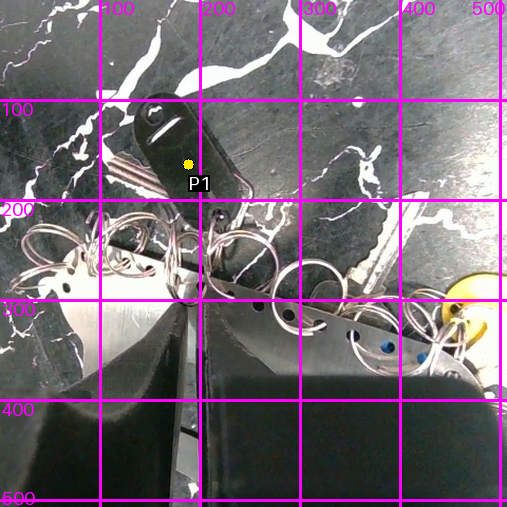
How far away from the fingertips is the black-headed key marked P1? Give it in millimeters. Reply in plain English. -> Straight-line range from the fingertips to the black-headed key marked P1: 48 millimetres.
